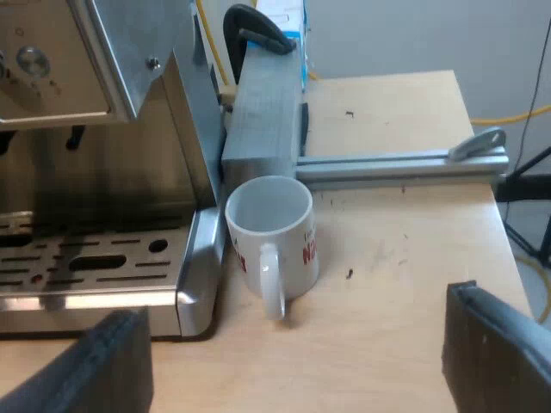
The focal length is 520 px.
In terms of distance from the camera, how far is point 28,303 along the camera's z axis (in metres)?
0.480

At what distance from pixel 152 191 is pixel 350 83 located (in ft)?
1.286

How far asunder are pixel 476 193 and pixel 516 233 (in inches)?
39.63

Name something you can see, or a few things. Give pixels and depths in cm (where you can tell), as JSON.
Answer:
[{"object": "white mug", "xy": [271, 232]}, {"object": "aluminium rail", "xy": [396, 163], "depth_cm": 60.5}, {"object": "espresso machine", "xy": [103, 172], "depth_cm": 53.4}, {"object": "grey block", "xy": [263, 112], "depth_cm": 62.1}, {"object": "worktop", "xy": [405, 258], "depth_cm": 53.8}]

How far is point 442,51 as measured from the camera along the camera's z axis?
1.225 m

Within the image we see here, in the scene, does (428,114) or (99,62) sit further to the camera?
(428,114)

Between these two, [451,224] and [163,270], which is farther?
[451,224]

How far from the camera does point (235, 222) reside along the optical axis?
49.0cm

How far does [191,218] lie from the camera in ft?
1.757

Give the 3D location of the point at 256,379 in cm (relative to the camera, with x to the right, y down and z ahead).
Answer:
(-2.3, 14.1, 45.7)

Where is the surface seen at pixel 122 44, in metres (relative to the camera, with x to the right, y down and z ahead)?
(-0.103, -0.110, 0.340)

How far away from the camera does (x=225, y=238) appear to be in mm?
558

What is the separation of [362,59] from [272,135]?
30.09 inches

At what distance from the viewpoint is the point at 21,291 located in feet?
1.603

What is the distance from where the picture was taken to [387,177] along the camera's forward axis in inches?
24.19

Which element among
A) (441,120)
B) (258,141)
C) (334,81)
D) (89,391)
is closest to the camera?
(89,391)

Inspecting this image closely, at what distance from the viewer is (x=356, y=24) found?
1.203m

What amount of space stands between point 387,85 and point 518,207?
1.012 m
